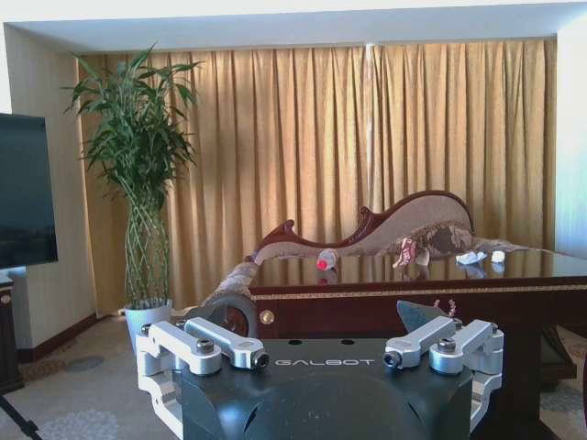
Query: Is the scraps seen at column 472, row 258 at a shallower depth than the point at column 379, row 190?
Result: yes
